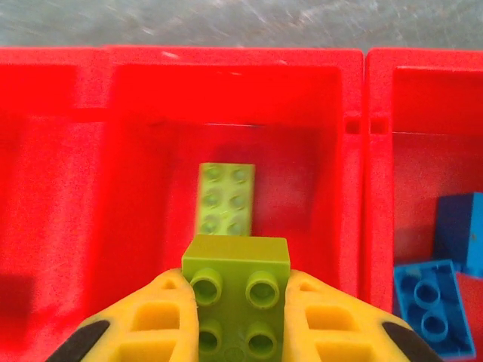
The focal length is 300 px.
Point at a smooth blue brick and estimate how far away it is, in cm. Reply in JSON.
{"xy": [458, 237], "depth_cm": 15.7}
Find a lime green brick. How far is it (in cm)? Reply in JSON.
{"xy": [238, 274], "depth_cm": 8.5}
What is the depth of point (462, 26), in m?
0.199
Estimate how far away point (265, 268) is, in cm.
8.4
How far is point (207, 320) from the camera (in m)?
0.078
